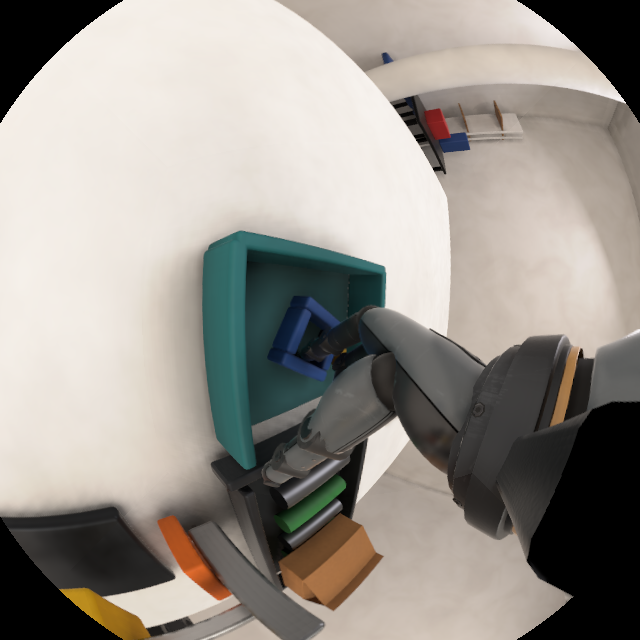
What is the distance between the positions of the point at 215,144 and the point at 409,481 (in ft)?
11.268

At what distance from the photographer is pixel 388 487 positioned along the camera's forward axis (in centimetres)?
227.4

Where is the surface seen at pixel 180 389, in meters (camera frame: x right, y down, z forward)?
(-0.095, 0.047, 0.128)

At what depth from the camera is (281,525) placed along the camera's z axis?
0.176 meters

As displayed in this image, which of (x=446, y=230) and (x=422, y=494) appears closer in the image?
(x=446, y=230)

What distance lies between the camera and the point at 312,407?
236mm

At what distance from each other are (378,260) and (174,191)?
0.275 m

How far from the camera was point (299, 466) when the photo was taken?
0.342 ft

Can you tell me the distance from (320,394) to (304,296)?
114 millimetres

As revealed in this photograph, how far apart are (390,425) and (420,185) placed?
599mm

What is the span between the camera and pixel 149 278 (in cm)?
10.8

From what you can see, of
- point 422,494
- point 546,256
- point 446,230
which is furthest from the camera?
point 422,494

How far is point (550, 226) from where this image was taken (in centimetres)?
119.7

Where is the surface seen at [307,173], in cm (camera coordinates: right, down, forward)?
(-1.2, -14.6, 19.3)

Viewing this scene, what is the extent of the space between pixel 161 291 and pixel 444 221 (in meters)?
0.929

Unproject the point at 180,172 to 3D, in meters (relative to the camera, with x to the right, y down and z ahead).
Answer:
(-0.093, -0.098, 0.108)

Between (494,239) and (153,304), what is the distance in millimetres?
2470

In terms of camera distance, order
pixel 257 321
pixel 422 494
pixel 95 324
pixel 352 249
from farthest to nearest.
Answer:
pixel 422 494 → pixel 352 249 → pixel 257 321 → pixel 95 324

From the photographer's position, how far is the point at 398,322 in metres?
0.099

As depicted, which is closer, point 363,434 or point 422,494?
point 363,434

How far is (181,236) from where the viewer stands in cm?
11.9

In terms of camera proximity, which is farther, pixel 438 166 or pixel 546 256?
pixel 438 166

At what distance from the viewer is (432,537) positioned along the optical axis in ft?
4.488
